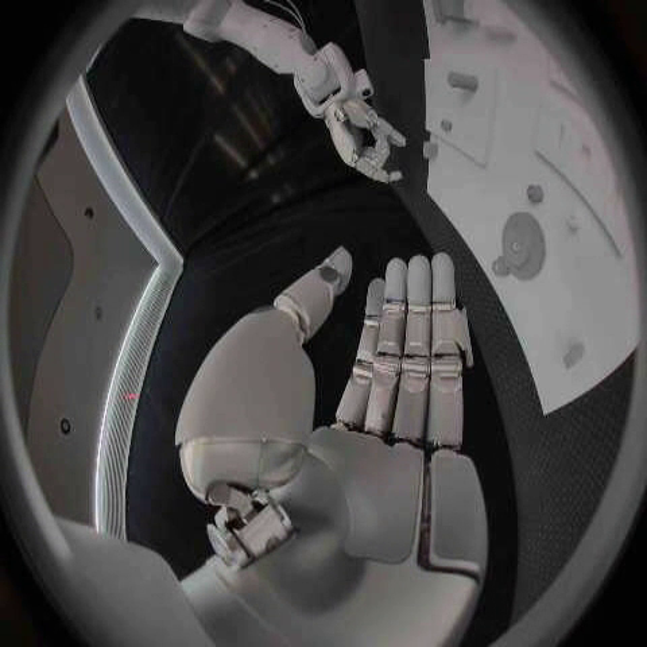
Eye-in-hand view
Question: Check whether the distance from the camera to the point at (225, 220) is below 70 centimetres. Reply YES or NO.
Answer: NO.

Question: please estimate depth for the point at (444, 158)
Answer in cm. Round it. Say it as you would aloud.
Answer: Twenty-four centimetres.

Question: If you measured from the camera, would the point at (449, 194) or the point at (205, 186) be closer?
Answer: The point at (449, 194).

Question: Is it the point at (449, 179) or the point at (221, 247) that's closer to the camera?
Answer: The point at (449, 179).

